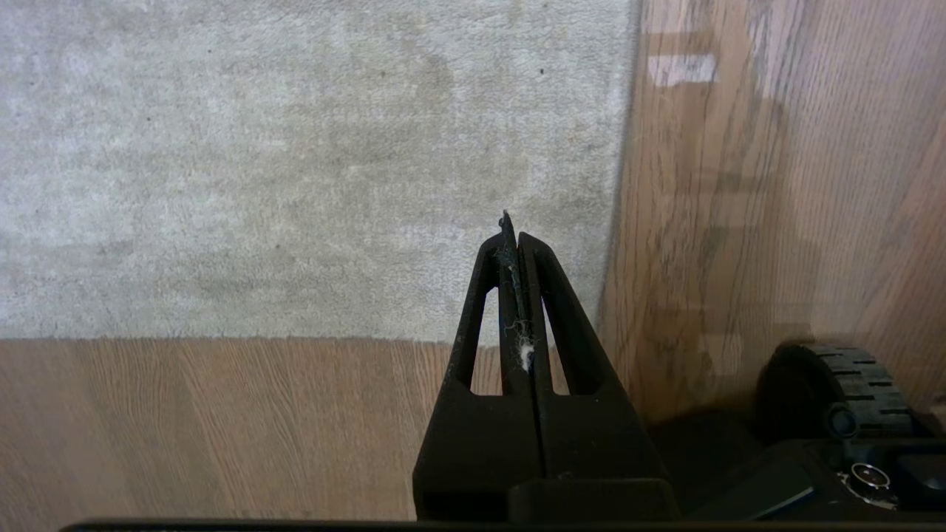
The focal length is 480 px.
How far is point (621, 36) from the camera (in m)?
0.401
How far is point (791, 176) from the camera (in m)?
0.453
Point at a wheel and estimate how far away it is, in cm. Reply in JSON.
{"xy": [816, 375], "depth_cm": 45.4}
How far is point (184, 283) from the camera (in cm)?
51.4
